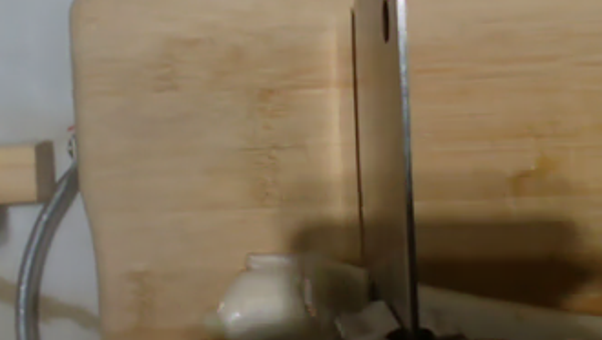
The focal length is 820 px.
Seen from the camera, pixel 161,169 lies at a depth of 27.5 cm.
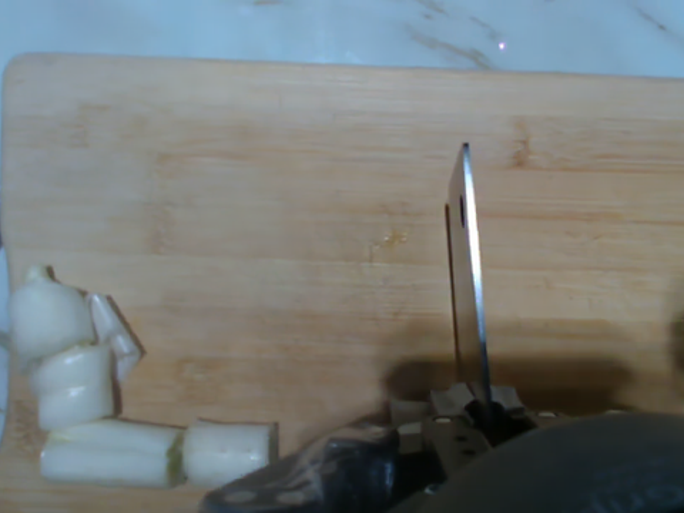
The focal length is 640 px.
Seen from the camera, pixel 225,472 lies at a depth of 23.8 cm.
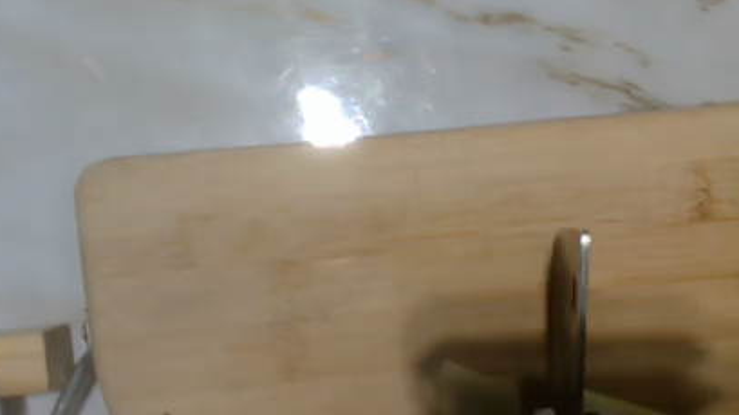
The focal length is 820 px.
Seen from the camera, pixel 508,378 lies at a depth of 26.8 cm.
